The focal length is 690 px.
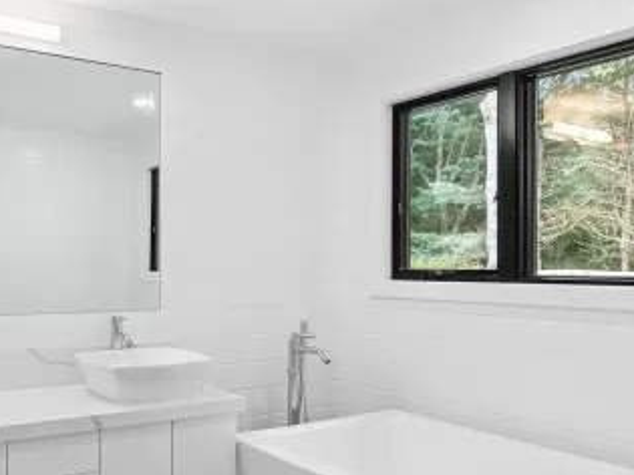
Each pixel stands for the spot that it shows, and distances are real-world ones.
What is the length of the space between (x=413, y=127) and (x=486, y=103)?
1.44 ft

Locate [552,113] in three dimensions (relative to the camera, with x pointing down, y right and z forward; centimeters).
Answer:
(-53, 100, 320)

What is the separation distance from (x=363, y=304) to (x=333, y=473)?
146 centimetres

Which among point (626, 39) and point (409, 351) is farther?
point (409, 351)

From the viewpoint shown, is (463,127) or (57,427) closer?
(57,427)

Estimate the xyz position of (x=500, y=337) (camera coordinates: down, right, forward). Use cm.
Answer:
(44, 77, 309)

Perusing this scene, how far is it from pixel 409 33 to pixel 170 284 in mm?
1723

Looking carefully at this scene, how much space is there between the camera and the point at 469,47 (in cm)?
330

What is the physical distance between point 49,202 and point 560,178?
225 cm

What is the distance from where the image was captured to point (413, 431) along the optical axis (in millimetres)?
3130

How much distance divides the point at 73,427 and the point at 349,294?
5.91 feet

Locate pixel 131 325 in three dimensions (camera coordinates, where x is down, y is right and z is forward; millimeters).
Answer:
(417, -884, 3182)

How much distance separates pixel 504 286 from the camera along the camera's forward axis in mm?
3081

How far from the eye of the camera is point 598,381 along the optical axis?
274 centimetres

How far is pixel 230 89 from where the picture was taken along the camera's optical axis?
3.60 metres

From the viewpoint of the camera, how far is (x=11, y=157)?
115 inches

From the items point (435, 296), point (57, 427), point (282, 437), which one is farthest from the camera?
point (435, 296)

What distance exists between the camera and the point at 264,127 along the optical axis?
3.72 meters

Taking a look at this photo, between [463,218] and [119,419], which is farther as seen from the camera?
[463,218]

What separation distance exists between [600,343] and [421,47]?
163 cm

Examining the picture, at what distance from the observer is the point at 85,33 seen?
3117mm

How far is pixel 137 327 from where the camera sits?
126 inches

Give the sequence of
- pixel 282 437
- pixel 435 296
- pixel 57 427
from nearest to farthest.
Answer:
pixel 57 427 → pixel 282 437 → pixel 435 296
